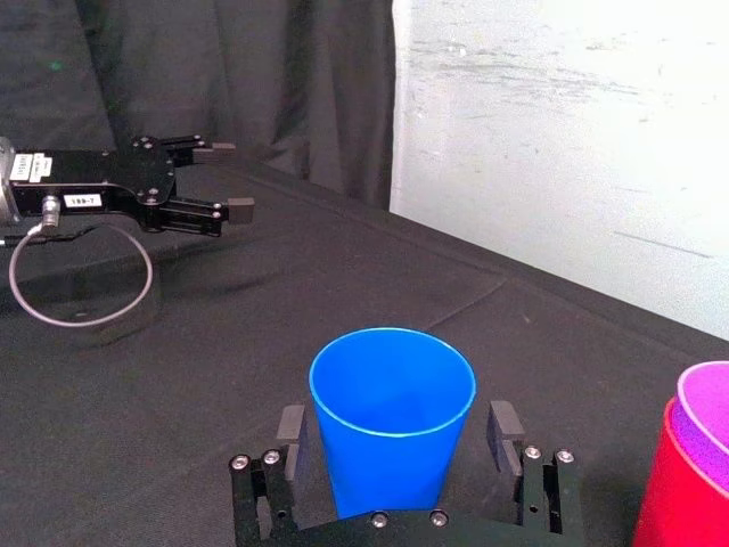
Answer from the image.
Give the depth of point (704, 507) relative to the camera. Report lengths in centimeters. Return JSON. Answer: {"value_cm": 13.7}
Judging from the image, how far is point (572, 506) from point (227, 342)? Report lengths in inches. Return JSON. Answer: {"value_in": 9.9}
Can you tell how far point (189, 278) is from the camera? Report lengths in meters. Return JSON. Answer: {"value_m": 0.408}
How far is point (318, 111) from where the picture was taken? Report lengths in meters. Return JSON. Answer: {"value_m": 0.838}
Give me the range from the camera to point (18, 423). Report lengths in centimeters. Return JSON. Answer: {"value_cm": 25.3}
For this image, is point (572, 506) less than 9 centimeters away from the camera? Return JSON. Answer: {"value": false}
